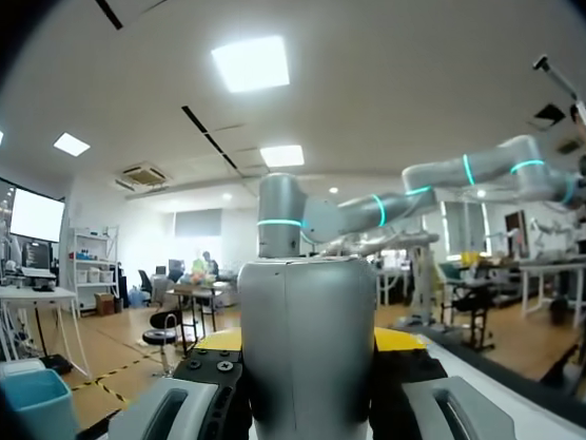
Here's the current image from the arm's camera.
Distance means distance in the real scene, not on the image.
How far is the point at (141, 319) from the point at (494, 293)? roughly 6.16 m
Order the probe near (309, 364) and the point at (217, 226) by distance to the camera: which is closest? Should be the probe near (309, 364).
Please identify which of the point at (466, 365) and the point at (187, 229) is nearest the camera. Should be the point at (466, 365).
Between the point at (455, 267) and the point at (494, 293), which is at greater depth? The point at (494, 293).
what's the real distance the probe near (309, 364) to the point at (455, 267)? Approximately 2.57 m.
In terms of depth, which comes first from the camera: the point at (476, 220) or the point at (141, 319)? The point at (141, 319), by the look of it.
